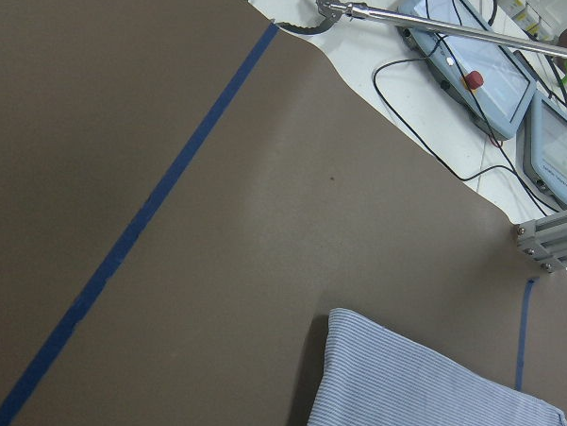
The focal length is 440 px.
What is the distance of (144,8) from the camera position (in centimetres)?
36.9

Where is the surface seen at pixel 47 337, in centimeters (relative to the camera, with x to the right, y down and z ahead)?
(-13.7, 7.2, 25.3)

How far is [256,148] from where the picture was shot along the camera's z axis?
37.7cm

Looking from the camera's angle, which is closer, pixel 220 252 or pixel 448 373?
pixel 220 252

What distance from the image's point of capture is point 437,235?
45.9cm

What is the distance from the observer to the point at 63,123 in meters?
0.30

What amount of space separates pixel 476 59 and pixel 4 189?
0.78 m

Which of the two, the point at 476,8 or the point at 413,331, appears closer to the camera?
the point at 413,331

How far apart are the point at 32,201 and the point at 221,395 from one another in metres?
0.17

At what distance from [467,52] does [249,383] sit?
71.8 centimetres

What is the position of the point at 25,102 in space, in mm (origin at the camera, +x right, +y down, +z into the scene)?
(-172, -74, 294)

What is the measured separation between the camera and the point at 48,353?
0.823 feet

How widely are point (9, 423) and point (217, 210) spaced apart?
18.3cm

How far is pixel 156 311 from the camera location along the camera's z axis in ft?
0.95

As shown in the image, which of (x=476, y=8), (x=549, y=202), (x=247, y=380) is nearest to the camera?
(x=247, y=380)

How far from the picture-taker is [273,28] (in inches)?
17.29

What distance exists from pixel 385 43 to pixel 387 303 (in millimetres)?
485

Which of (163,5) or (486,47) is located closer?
(163,5)

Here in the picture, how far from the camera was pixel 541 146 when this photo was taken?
2.661ft

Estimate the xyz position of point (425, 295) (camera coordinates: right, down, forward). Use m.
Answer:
(0.138, 0.079, 0.423)

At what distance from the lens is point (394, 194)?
44.8 centimetres

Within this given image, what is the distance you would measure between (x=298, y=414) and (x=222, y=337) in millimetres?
81

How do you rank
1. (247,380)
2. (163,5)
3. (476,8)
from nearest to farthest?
(247,380) → (163,5) → (476,8)
